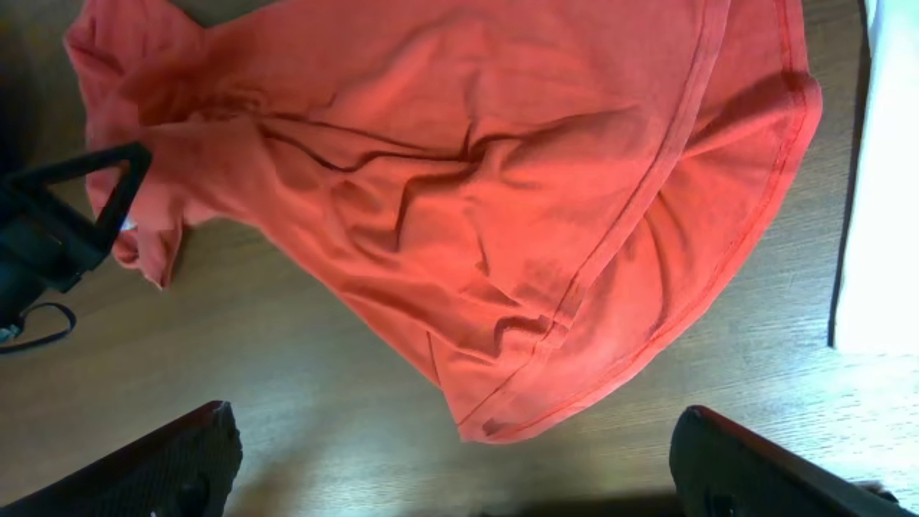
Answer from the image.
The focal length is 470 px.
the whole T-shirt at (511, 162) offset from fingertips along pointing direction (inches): 10.9
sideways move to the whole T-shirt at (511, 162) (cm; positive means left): -4.0
